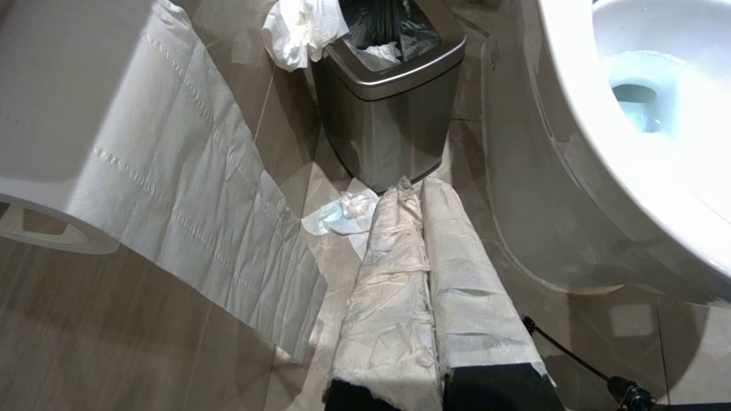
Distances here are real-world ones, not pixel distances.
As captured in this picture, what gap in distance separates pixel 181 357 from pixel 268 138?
1.031 ft

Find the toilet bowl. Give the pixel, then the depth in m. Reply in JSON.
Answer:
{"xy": [553, 70], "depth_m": 0.416}

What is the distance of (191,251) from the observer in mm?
230

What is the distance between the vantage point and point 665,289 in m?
0.412

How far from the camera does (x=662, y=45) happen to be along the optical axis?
58.8 cm

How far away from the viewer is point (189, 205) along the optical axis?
22.1 cm

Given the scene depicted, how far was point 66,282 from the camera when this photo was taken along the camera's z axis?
275 mm

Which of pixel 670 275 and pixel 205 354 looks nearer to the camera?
pixel 670 275

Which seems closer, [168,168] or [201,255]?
[168,168]

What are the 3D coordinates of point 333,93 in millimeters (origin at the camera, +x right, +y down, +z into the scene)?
(-43, -159, 643)

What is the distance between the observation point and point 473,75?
0.958 metres

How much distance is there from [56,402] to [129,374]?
0.239ft

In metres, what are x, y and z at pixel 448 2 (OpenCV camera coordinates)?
(0.196, -0.473, 1.056)

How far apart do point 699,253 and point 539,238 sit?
288 millimetres

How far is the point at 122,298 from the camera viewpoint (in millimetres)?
330

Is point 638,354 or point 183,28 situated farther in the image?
point 638,354

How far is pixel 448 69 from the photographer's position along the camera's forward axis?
23.72 inches

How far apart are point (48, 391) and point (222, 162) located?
179 millimetres

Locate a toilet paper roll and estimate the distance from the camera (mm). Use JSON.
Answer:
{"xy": [71, 104], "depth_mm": 161}
